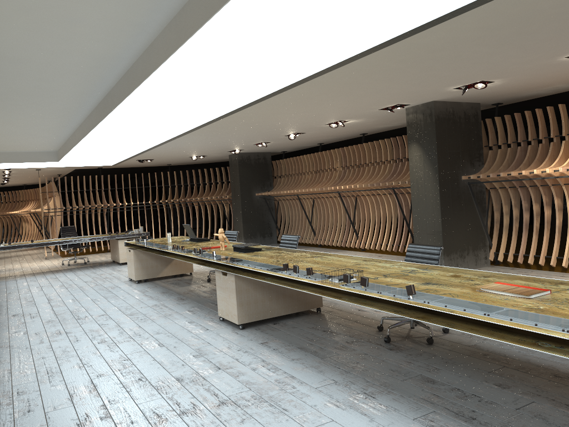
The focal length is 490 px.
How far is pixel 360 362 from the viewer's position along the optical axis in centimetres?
414

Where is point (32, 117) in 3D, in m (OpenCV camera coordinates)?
(-3.51, -1.22, 6.86)

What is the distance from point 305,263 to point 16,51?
3.15m

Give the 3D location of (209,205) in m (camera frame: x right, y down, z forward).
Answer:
(-2.53, 0.03, 16.56)

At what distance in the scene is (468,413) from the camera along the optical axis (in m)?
3.08

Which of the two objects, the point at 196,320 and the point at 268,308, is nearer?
the point at 268,308

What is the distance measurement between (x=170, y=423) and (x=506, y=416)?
2.12 m

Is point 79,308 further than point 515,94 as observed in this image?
No

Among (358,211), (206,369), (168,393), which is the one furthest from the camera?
(358,211)

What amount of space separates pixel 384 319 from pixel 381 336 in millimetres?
226

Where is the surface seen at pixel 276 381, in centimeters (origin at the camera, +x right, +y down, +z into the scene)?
(-6, 138, 384)

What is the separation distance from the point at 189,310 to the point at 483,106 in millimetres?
6185

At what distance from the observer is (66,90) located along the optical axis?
17.8ft

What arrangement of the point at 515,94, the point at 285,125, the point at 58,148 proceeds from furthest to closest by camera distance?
the point at 58,148 → the point at 285,125 → the point at 515,94

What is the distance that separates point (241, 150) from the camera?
13708 millimetres

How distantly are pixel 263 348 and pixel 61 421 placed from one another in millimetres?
1868

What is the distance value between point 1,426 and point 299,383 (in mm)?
2095

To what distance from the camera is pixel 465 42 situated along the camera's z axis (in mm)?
4707

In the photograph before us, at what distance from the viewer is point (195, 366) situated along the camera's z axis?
4.33 meters

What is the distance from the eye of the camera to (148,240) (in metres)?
9.58

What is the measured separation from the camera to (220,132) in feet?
32.2

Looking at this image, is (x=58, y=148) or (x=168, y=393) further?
(x=58, y=148)

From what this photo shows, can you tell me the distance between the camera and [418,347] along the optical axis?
173 inches
